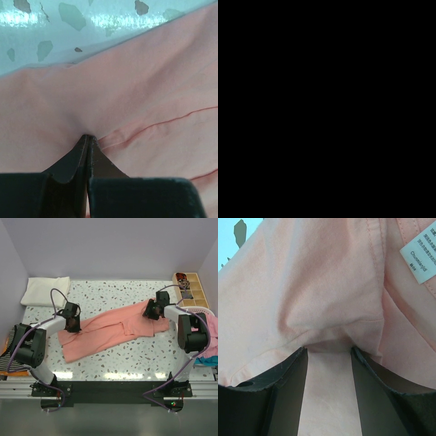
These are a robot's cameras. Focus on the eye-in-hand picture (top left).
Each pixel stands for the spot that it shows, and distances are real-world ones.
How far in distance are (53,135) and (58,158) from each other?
0.072ft

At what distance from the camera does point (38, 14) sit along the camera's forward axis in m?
0.11

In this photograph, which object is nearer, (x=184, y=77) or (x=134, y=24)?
(x=134, y=24)

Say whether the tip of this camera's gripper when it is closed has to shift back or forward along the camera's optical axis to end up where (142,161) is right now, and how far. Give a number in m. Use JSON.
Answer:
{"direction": "forward", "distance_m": 0.025}

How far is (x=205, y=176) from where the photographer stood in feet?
0.65

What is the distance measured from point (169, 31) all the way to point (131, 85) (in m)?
0.05

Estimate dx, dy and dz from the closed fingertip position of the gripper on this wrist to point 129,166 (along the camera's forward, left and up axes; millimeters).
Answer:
(24, -36, -29)

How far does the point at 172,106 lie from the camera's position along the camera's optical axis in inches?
6.21

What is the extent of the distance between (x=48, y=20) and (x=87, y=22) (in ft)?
0.09

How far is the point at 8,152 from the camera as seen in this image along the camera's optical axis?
0.457 feet

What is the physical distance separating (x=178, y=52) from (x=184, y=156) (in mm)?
103

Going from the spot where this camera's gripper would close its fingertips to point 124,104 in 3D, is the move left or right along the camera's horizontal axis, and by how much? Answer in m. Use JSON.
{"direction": "right", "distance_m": 0.029}

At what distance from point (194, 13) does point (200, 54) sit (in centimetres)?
3.0

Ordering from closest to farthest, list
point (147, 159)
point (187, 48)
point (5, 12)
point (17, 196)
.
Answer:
point (17, 196) → point (5, 12) → point (187, 48) → point (147, 159)

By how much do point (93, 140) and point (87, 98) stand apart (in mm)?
33

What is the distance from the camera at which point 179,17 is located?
130 mm

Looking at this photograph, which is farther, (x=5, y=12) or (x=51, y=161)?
(x=51, y=161)

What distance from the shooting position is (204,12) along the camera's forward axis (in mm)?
132

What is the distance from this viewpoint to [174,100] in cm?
15.6

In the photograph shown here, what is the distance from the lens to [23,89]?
12.6cm

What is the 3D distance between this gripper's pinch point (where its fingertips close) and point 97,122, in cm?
1.6

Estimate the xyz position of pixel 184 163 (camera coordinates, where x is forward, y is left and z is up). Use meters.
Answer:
(0.183, -0.077, -0.056)

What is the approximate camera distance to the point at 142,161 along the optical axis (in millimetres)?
173

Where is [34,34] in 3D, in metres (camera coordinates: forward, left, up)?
(0.116, 0.050, 0.050)

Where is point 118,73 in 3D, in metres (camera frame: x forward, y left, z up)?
(0.136, -0.007, 0.027)

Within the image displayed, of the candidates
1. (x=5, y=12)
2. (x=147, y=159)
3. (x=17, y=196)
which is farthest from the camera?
(x=147, y=159)
